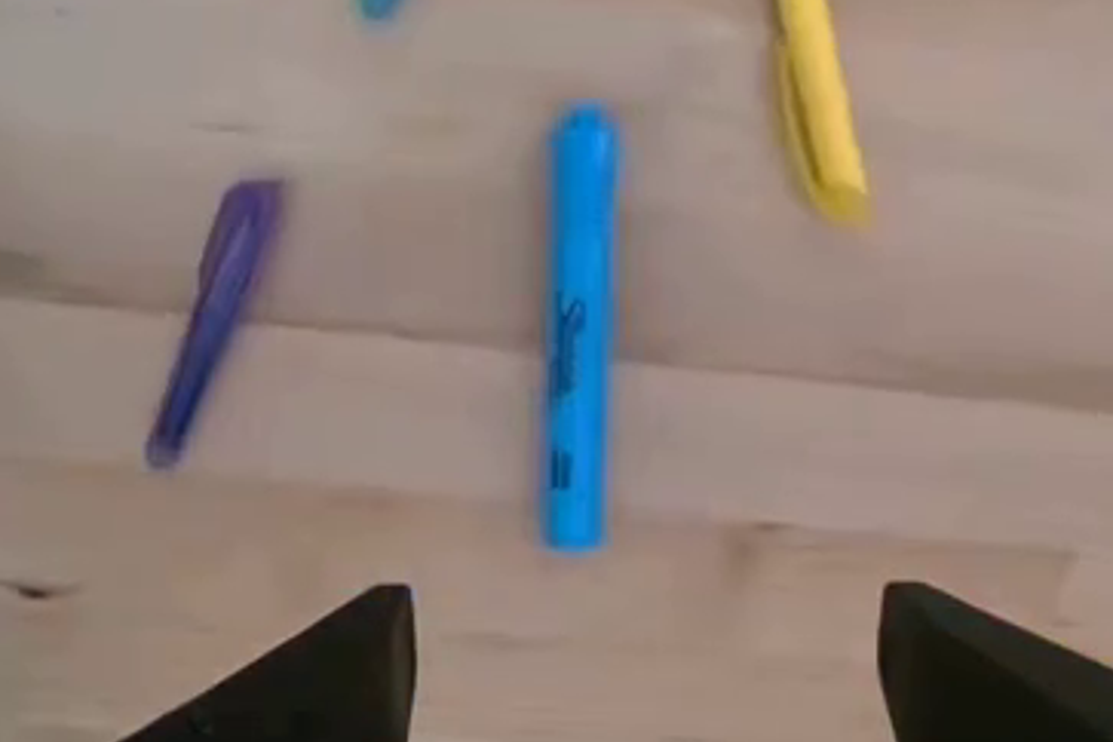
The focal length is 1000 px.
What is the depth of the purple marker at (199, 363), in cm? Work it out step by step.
Physical size ~ 8.7 cm
Edge pixels: (165, 467), (260, 179)
Apparent size = sqrt((260 - 165)**2 + (467 - 179)**2) = 303 px
Distance from the camera = focal length * physical size / apparent size = 1000 * 8.7 / 303 = 28.7 cm
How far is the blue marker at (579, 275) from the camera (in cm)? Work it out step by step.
Physical size ~ 12.1 cm
Edge pixels: (575, 550), (583, 106)
Apparent size = sqrt((583 - 575)**2 + (550 - 106)**2) = 444 px
Distance from the camera = focal length * physical size / apparent size = 1000 * 12.1 / 444 = 27.3 cm
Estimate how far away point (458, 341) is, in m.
0.278
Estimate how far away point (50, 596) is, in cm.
29.9
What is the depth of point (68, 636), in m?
0.304
